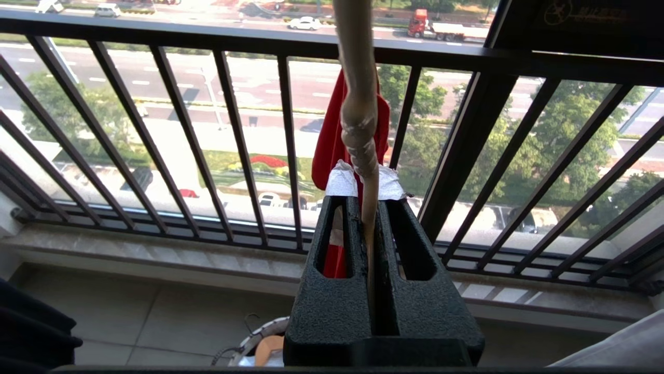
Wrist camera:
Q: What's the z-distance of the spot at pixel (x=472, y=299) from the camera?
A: 1149 millimeters.
